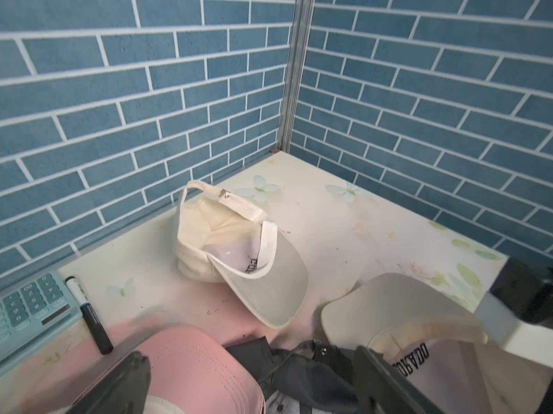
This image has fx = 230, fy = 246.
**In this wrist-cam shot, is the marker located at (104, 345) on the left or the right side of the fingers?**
Left

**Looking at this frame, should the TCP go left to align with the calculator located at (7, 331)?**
Yes

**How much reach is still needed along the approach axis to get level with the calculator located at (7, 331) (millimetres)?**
About 142 millimetres

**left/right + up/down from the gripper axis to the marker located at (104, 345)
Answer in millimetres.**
Left 192 millimetres / down 187 millimetres

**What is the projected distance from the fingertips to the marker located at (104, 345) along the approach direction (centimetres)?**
About 14.3 centimetres

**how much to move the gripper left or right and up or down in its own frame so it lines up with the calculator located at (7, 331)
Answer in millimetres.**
Left 309 millimetres / down 160 millimetres

